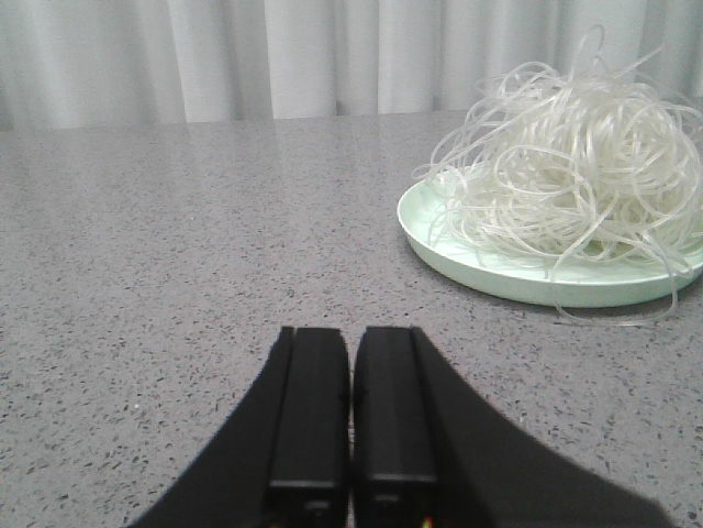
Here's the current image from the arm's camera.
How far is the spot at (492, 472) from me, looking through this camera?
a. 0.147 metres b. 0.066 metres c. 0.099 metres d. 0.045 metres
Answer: b. 0.066 metres
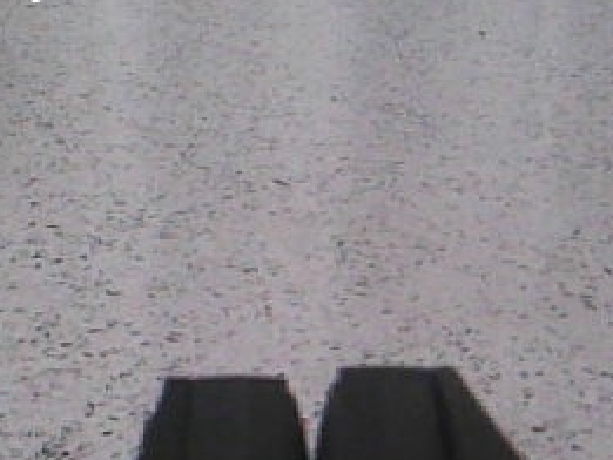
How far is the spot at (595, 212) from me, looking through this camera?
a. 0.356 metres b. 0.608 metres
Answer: a. 0.356 metres
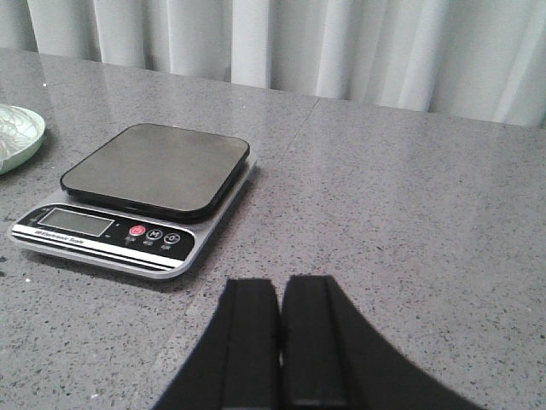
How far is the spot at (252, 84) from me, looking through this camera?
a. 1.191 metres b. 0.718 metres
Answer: b. 0.718 metres
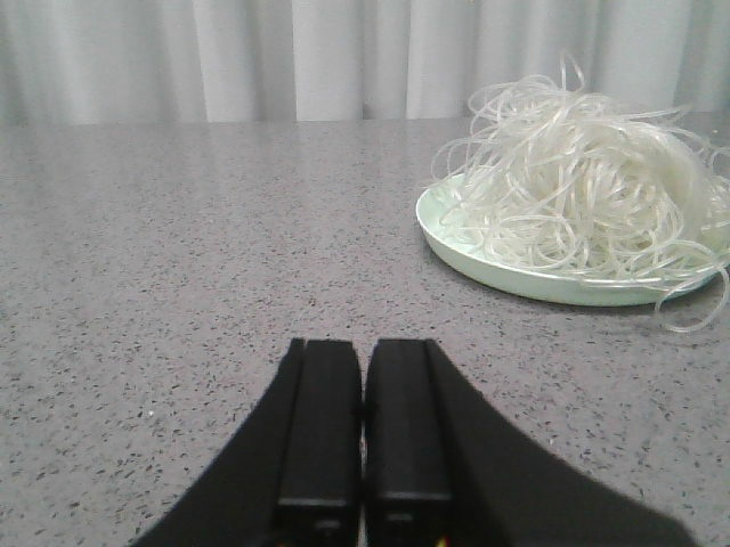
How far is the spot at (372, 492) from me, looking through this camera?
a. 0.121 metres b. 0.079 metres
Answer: b. 0.079 metres
